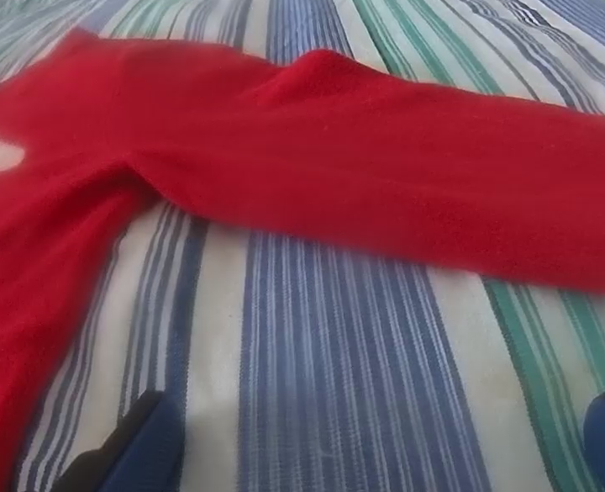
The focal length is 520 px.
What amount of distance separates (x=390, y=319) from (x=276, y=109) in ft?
0.378

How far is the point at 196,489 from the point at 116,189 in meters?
0.117

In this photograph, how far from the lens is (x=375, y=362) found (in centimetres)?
12.1

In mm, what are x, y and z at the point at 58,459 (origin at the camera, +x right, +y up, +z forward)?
(-60, -50, 107)

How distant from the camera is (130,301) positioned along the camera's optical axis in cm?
14.7

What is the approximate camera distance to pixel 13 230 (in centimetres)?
17.0

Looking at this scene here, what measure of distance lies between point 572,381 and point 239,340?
0.083 meters

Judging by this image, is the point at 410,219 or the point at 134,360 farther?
the point at 410,219

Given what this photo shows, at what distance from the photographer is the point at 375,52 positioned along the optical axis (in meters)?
0.273

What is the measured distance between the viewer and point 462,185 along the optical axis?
0.516 ft

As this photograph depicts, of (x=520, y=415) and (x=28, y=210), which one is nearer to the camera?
(x=520, y=415)

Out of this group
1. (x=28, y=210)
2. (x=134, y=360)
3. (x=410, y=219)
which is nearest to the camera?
(x=134, y=360)

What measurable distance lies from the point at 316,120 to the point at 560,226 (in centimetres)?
10.2

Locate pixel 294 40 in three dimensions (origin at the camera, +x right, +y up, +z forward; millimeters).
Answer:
(-8, 125, 300)

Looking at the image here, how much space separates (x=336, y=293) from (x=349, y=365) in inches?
0.98

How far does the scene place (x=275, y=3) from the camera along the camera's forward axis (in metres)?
0.371

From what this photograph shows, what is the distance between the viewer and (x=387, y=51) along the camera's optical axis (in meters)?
0.273

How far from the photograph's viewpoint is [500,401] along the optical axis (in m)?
0.107

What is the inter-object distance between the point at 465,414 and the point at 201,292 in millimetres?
80

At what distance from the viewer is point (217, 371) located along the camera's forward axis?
12.4 cm

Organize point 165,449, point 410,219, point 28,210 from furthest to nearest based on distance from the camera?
point 28,210
point 410,219
point 165,449

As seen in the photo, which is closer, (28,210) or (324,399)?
(324,399)

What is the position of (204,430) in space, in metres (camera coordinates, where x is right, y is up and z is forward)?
(-0.023, -0.041, 0.111)
